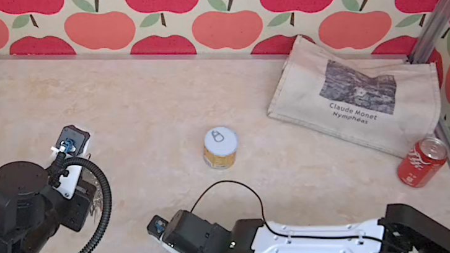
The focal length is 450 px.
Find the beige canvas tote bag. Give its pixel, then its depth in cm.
(310, 88), 106.0 cm
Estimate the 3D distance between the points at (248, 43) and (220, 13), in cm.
12.9
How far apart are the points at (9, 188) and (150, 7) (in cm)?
77.4
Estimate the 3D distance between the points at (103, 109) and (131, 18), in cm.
25.5
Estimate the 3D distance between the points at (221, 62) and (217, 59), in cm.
2.7
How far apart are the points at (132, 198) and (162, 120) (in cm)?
21.7
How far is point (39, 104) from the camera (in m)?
1.15
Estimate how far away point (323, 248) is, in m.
0.53
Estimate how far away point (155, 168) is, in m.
1.02
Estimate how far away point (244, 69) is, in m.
1.23
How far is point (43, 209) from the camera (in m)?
0.51
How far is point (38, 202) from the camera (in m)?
0.49
